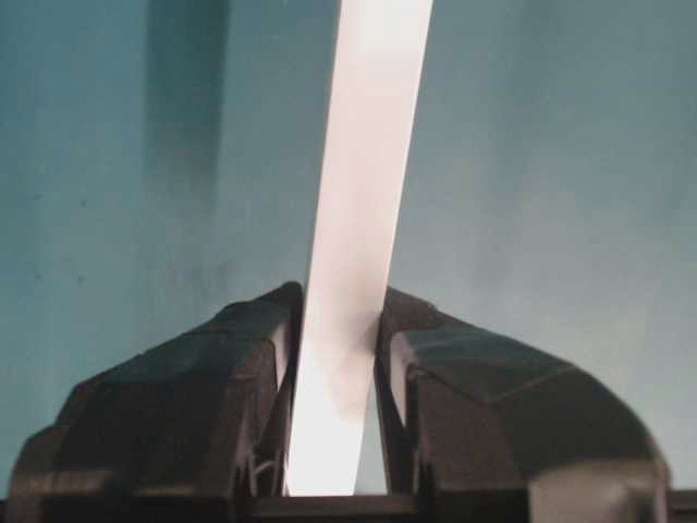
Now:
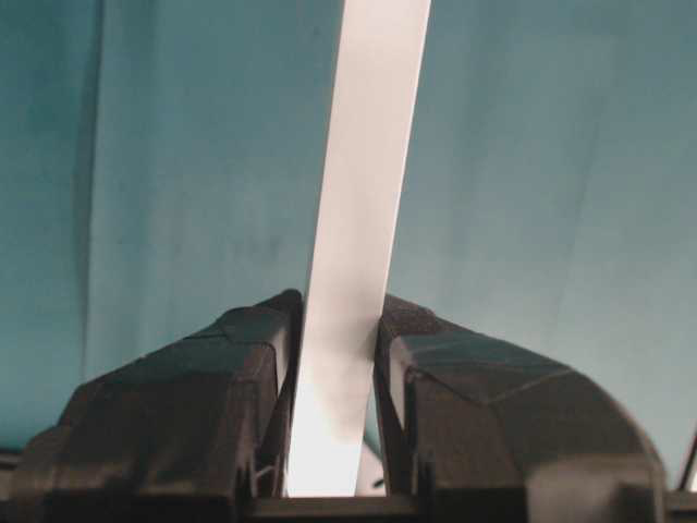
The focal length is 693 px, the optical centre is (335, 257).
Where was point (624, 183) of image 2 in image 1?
out of view
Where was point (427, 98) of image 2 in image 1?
[446, 21]
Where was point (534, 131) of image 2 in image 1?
[611, 72]
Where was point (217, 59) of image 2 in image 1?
out of view
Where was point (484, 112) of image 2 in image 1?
[534, 43]
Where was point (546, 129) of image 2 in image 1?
[629, 69]
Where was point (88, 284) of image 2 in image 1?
out of view
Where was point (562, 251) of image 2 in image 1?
[644, 253]
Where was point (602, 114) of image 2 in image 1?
out of view
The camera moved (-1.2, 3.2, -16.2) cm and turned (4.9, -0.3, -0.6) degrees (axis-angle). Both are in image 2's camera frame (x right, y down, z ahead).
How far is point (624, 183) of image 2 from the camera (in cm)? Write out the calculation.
In image 1: out of view, so can't triangulate
Depth ≈ 47.1 cm
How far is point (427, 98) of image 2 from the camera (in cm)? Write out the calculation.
In image 1: (446, 21)
Lens distortion: small
Corrected for the turn = (446, 21) rotated by (-4.9, 0.3, 0.6) degrees = (449, 86)
Disparity in x = 449 - 427 = 22 px
Pixels from centre = 449 - 335 = 114 px
Depth = (focal length × move right - pixels from centre × move ahead) / disparity = (693 × (-1.2) - 114 × (-16.2)) / 22 = (-831.6 - (-1846.8)) / 22 = 1015.2 / 22 = 46.1 cm
